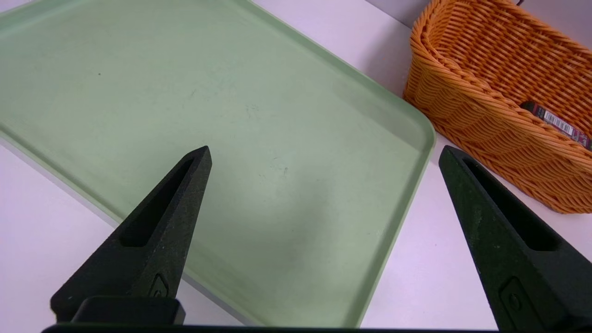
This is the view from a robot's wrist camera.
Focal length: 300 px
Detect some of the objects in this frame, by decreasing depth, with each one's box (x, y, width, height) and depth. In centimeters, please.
brown wicker basket: [404, 0, 188, 213]; 39.1 cm
black snack bar: [520, 101, 72, 50]; 31.2 cm
green tray: [0, 0, 435, 327]; 27.3 cm

